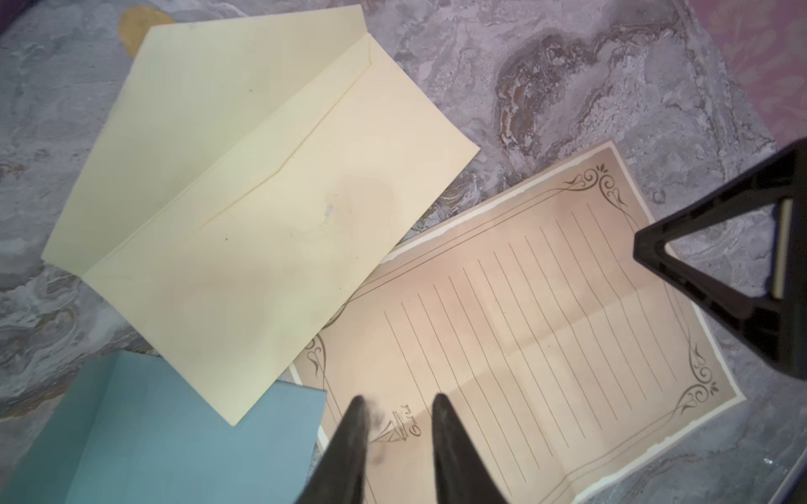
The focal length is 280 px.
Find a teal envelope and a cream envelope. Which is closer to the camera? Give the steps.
Teal envelope: at (133, 442), depth ≈ 14.8 cm
Cream envelope: at (275, 153), depth ≈ 17.8 cm
Comparison: 14.8 < 17.8
Closer: teal envelope
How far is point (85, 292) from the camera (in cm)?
15.2
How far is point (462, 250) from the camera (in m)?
0.194
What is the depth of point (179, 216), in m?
0.163
